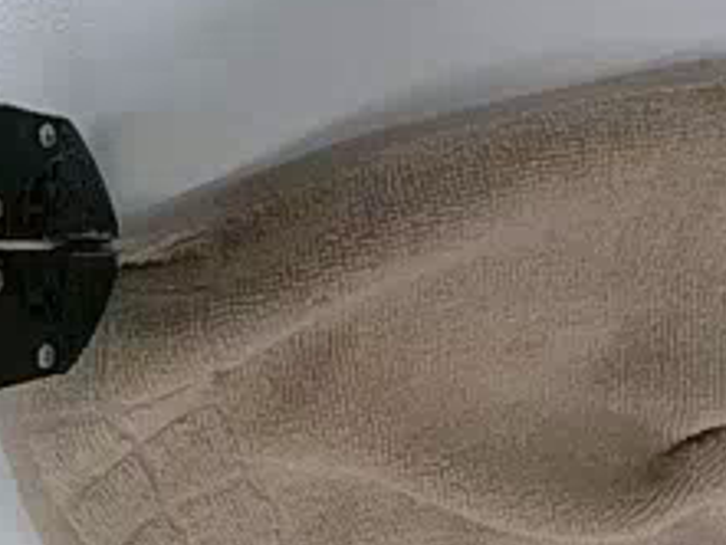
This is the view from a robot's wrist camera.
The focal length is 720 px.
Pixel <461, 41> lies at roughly 0.192 meters from the camera.
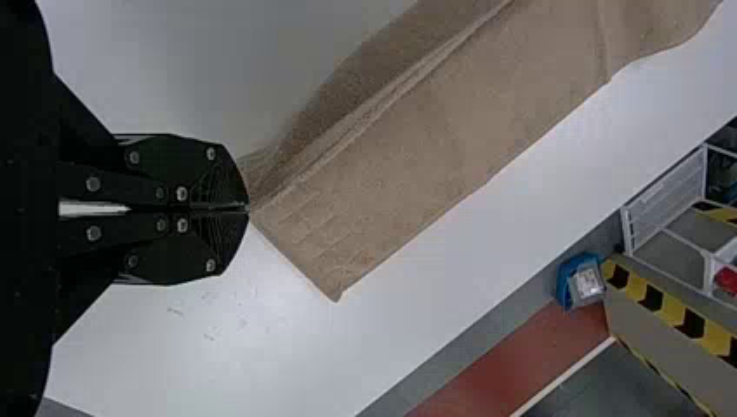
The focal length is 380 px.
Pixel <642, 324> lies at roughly 2.089 meters from the camera.
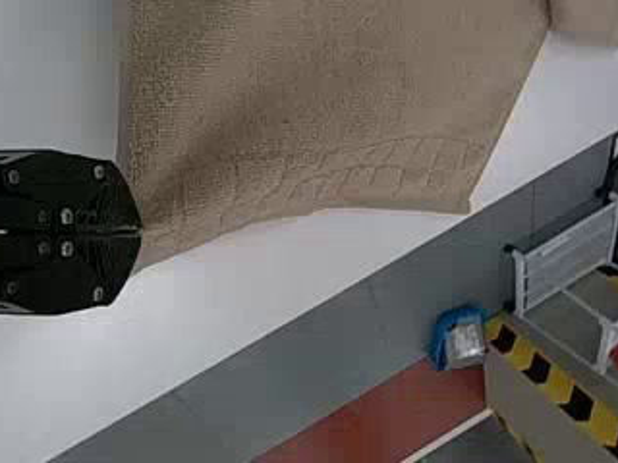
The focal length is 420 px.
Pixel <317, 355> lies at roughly 1.711 meters from the camera.
